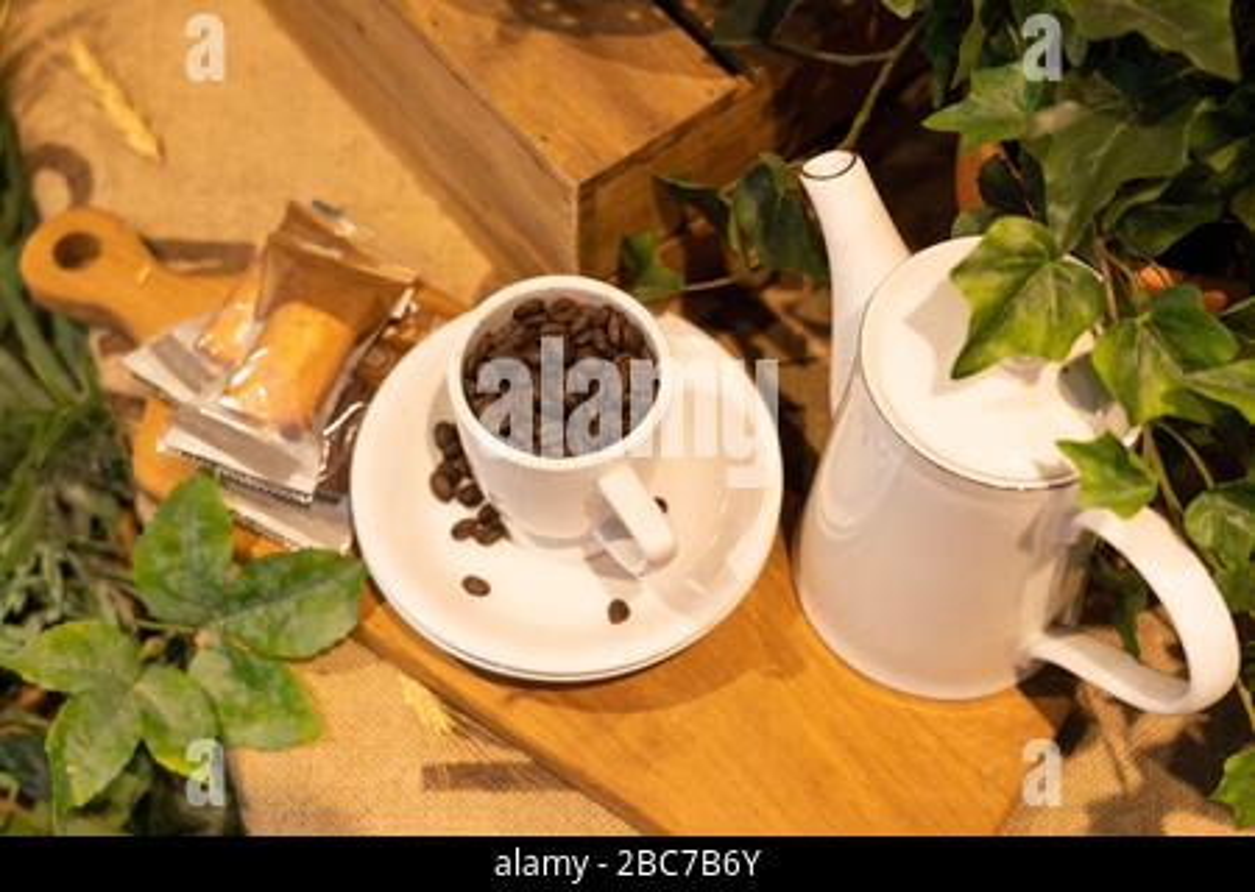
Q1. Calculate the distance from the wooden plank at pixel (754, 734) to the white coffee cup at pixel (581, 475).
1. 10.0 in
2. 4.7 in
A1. 2

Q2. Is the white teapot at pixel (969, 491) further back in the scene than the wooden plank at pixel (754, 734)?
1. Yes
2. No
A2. 2

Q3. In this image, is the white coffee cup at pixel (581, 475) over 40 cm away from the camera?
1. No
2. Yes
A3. 2

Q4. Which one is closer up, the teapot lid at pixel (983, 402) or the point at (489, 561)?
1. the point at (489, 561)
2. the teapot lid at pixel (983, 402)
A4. 2

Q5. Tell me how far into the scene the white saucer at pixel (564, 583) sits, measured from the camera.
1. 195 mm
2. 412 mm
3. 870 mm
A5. 3

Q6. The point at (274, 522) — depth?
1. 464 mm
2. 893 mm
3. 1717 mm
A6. 2

